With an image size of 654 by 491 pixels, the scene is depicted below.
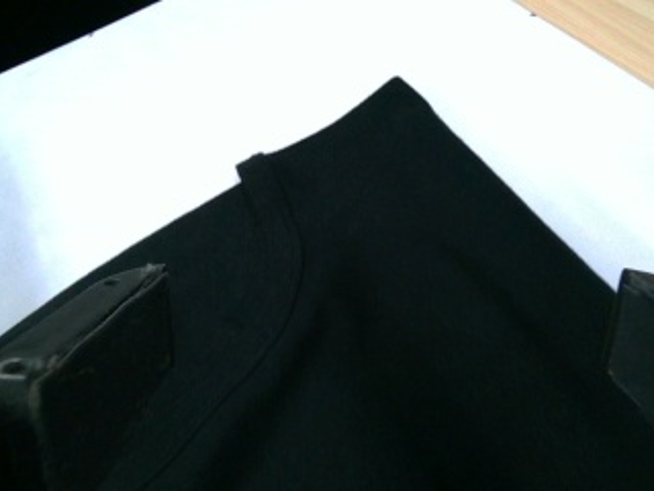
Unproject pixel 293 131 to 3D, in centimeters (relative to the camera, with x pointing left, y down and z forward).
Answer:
(1.9, -6.6, 26.1)

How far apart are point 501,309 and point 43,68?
358 millimetres

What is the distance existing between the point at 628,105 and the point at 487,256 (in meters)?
0.124

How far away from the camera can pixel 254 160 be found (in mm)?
251

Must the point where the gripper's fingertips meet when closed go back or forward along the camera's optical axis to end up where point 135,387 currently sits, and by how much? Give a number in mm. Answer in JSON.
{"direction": "back", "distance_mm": 35}

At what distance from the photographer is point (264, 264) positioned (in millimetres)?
217

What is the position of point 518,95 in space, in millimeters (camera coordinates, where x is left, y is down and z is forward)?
(-108, -85, 247)

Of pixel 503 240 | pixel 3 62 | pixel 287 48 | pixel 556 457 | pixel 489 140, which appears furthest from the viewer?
pixel 3 62

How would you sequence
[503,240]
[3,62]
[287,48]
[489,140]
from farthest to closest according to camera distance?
1. [3,62]
2. [287,48]
3. [489,140]
4. [503,240]

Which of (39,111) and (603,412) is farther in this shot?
(39,111)

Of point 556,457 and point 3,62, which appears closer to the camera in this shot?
point 556,457

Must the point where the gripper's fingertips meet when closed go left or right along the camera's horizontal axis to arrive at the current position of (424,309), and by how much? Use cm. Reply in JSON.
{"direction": "right", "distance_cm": 2.9}

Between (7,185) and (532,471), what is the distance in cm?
32.0

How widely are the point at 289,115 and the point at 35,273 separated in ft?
0.539

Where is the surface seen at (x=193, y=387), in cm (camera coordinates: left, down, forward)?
(5.8, 6.1, 19.3)

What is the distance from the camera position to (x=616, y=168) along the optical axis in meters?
0.214

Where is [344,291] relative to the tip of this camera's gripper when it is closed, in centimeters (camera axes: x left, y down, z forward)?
(0.5, 1.4, 9.1)

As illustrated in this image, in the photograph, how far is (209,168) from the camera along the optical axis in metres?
0.258

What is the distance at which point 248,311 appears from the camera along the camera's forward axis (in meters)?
0.207

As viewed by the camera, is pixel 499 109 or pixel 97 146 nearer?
pixel 499 109

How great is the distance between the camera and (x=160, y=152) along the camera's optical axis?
27.1 centimetres

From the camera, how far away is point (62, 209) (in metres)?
0.261

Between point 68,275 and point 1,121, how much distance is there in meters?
0.154

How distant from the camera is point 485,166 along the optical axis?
223 millimetres

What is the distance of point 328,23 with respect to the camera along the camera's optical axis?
307 millimetres

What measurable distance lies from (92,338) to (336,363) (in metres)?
0.133

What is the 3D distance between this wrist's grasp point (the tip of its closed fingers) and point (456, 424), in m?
0.092
